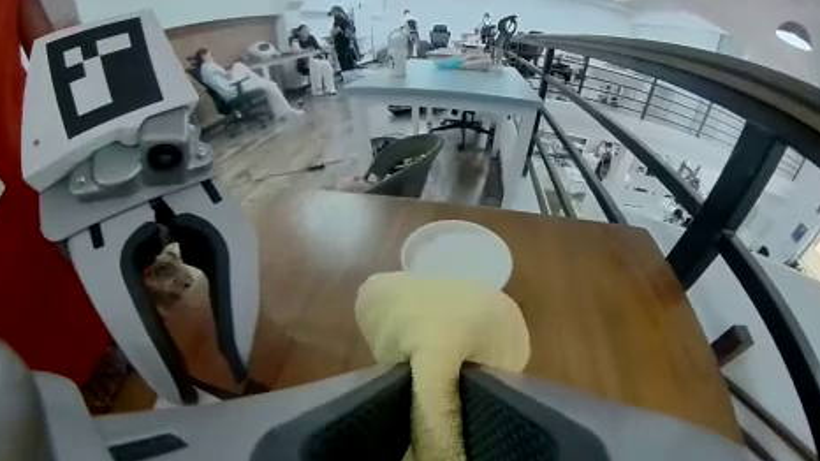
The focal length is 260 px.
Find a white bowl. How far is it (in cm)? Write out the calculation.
Position in the image: (444, 250)
Edge pixels: (404, 243), (510, 258)
Apparent size = √((510 − 404)² + (258 − 243)²) = 107 px
Physical size ≈ 10.3 cm
Depth = focal length × physical size ÷ apparent size = 260 × 10.3 ÷ 107 = 25.0 cm
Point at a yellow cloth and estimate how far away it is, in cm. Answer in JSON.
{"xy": [435, 324], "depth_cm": 10.8}
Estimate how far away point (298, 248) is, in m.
0.31
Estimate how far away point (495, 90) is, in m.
1.00
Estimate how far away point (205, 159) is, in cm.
11.5
